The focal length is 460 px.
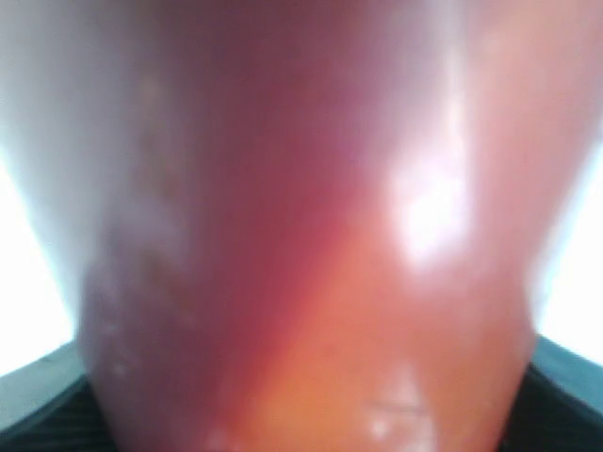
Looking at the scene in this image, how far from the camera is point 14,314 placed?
0.376m

